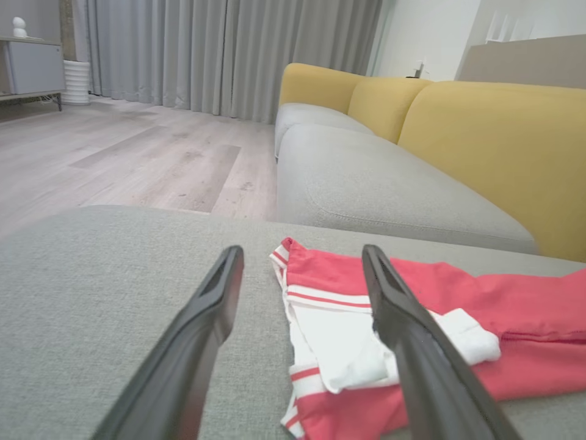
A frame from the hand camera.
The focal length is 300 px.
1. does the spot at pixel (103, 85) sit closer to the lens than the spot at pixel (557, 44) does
no
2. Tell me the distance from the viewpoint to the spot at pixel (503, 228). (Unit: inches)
25.1 inches
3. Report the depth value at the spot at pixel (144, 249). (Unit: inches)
11.8 inches
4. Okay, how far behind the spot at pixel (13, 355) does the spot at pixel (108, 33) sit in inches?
114.2 inches
